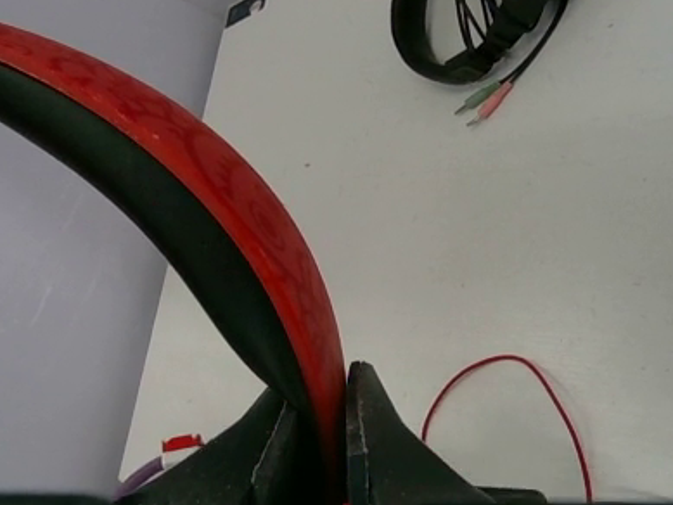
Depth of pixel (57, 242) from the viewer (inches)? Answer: 35.9
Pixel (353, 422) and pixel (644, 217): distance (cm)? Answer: 36.4
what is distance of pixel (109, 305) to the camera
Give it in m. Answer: 0.952
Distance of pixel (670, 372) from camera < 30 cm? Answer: no
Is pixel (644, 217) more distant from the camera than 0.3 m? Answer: yes
